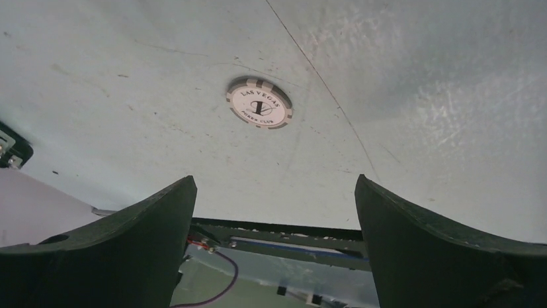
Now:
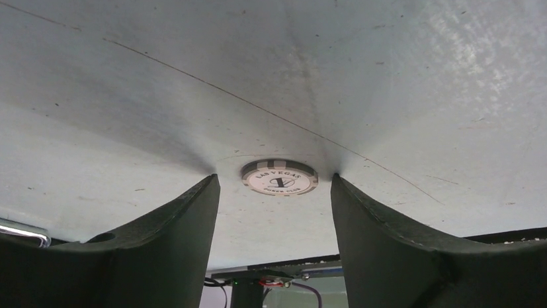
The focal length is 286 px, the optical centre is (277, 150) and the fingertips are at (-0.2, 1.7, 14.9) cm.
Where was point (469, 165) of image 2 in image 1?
[415, 144]
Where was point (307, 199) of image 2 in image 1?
[273, 138]
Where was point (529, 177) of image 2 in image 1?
[453, 173]
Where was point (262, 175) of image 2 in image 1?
[247, 93]
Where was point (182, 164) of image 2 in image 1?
[180, 57]
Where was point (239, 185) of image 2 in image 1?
[220, 101]
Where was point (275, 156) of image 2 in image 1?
[266, 77]
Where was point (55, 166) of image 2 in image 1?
[51, 13]
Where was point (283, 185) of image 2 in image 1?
[260, 112]
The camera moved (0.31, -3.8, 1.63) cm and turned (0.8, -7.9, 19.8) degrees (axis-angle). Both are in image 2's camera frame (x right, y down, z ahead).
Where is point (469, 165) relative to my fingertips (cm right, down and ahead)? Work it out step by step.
Match in image 1: (415, 144)
Lens distortion: small
Corrected for the turn = (415, 144) rotated by (-0.8, 7.9, -19.8) degrees = (456, 90)
Shift in y = 90 - 165 = -75 px
Pixels from centre = 90 - 150 = -60 px
Depth = (focal length * move down - pixels from centre * move ahead) / shift = (286 * (-3.8) - (-60) * 1.63) / (-75) = (-1086.8 - (-97.8)) / (-75) = -989 / (-75) = 13.2 cm
Right of the camera = (x - centre x) * depth / focal length = (469 - 277) * 13.2 / 286 = 8.9 cm
Down from the camera = (y - centre y) * depth / focal length = (165 - 150) * 13.2 / 286 = 0.7 cm
Offset = (right, down, depth) - fingertips = (8.9, 0.7, 13.2) - (-0.2, 1.7, 14.9) = (9.1, -1.0, -1.7) cm
Between the fingers? no
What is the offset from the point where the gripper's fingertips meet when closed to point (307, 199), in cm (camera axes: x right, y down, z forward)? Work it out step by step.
Match in image 1: (273, 138)
Lens distortion: small
Corrected for the turn = (273, 138) rotated by (-0.8, 7.9, -19.8) degrees = (309, 137)
Shift in y = 137 - 199 = -62 px
Pixels from centre = 137 - 150 = -13 px
Depth = (focal length * move down - pixels from centre * move ahead) / shift = (286 * (-3.8) - (-13) * 1.63) / (-62) = (-1086.8 - (-21.19)) / (-62) = -1065.61 / (-62) = 17.2 cm
Right of the camera = (x - centre x) * depth / focal length = (307 - 277) * 17.2 / 286 = 1.8 cm
Down from the camera = (y - centre y) * depth / focal length = (199 - 150) * 17.2 / 286 = 2.9 cm
Offset = (right, down, depth) - fingertips = (1.8, 2.9, 17.2) - (-0.2, 1.7, 14.9) = (2.0, 1.2, 2.3) cm
Between the fingers? no
